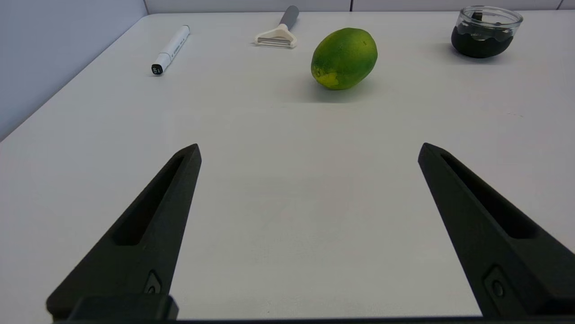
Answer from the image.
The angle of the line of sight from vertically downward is 47°.
